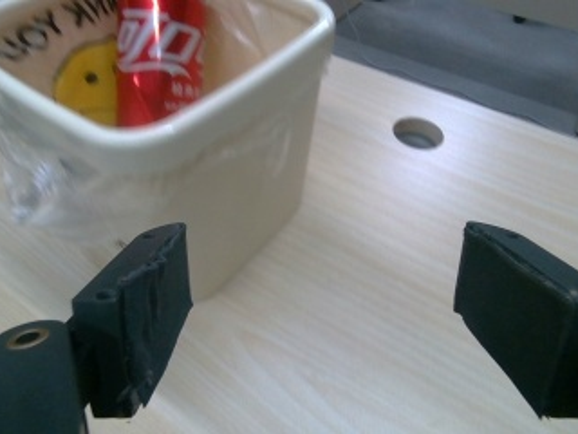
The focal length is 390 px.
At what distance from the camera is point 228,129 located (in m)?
0.17

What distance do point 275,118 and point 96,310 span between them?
0.511 feet

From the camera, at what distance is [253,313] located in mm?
262

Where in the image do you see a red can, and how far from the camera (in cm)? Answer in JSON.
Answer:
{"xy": [159, 55], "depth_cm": 24.0}

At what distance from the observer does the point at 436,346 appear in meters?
0.25

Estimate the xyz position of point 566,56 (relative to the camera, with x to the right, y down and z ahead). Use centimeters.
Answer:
(128.2, -73.9, 180.9)

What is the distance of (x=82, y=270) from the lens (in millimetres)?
277

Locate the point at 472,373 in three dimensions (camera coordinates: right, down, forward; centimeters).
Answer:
(11.4, 9.7, 24.4)

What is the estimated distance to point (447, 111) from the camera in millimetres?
413

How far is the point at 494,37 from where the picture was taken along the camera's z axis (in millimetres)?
1900

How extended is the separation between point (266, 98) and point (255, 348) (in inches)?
6.00

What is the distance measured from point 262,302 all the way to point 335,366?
0.204 feet

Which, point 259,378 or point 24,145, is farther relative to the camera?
point 259,378

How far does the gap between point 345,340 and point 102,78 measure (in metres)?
0.25

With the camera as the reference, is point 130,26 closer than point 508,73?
Yes

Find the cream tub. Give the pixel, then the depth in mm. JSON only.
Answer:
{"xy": [203, 190], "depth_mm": 187}

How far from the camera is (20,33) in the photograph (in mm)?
222

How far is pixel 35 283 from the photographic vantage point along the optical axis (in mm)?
270
